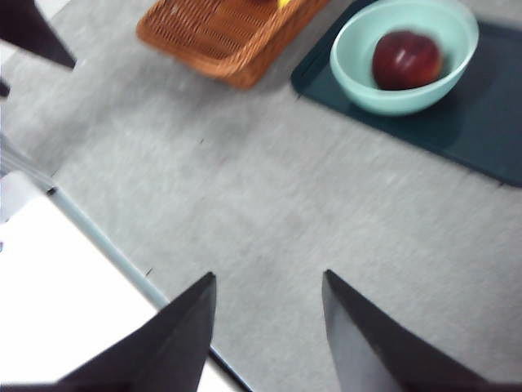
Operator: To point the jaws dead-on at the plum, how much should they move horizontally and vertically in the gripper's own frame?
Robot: right 4.7 inches, up 2.6 inches
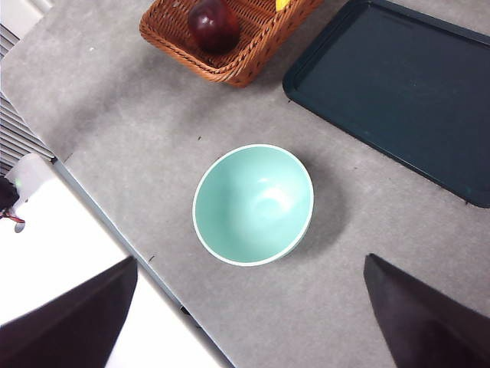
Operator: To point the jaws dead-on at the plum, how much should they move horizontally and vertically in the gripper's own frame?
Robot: left 1.8 inches, up 4.0 inches
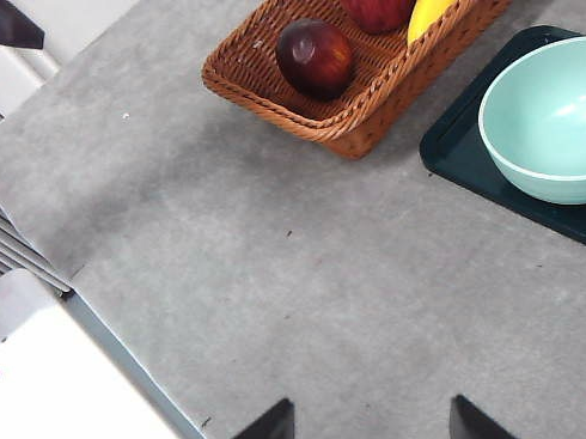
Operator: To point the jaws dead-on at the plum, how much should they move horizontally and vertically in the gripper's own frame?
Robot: left 1.8 inches, up 3.4 inches
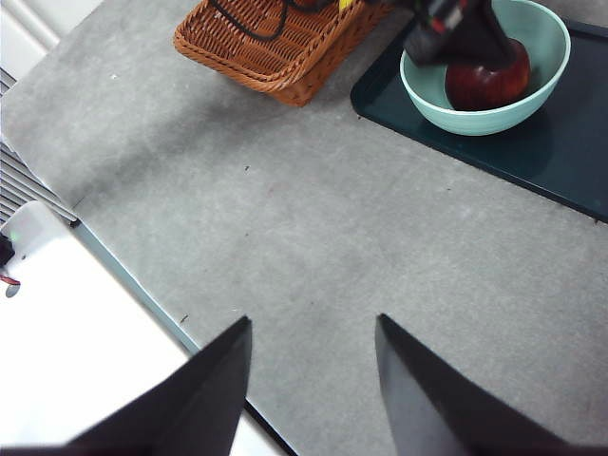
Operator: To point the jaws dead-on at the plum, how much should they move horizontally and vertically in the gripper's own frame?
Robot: right 5.1 inches, up 2.1 inches
